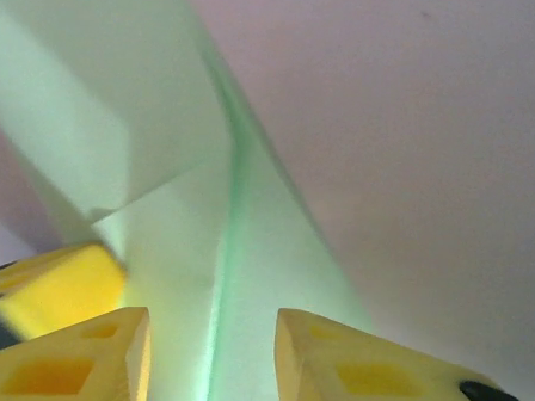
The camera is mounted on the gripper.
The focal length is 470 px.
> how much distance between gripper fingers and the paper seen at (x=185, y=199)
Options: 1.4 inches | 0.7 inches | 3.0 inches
1.4 inches
